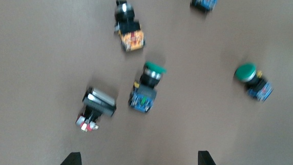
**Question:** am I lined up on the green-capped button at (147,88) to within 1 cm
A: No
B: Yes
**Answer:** A: No

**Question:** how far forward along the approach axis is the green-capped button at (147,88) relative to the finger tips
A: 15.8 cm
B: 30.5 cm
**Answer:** A: 15.8 cm

